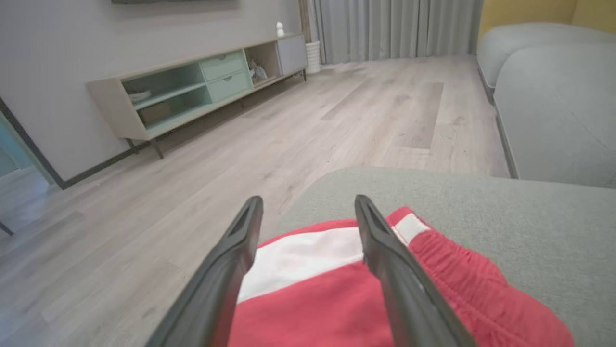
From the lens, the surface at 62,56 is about 1.20 m away.
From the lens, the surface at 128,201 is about 1.11 m away.
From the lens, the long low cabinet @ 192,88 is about 1.60 m away.
